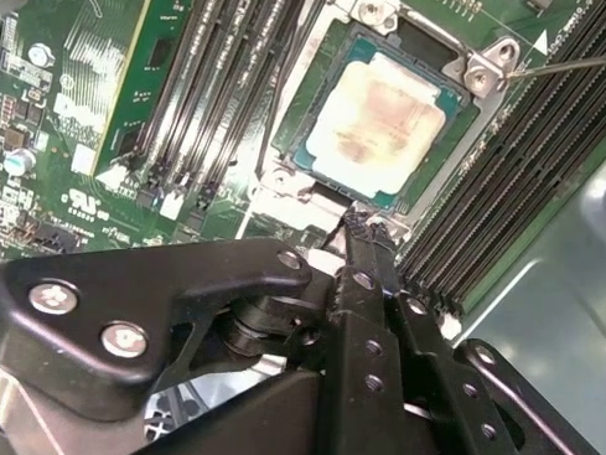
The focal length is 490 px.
[request] Tell me the width of the cpu in the real world. In cm, please. Return JSON.
[reply] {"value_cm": 4.4}
[request] Estimate how far from the lens the cpu is. In cm, please. Return JSON.
[reply] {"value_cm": 18.4}
